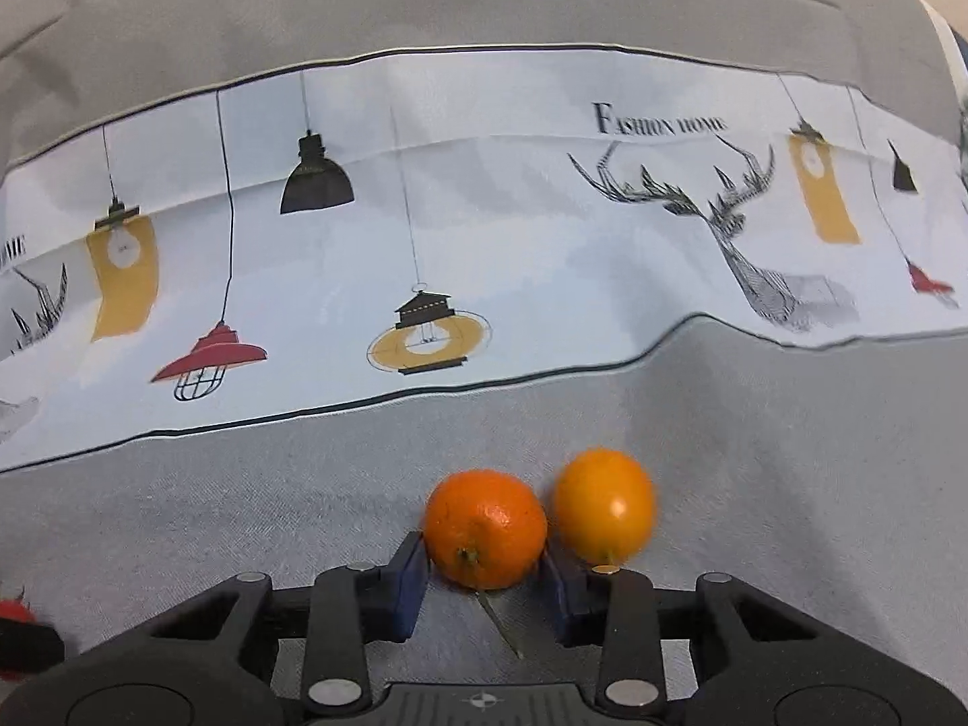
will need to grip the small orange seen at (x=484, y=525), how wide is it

0.034 metres.

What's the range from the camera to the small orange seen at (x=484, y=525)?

0.130 metres.

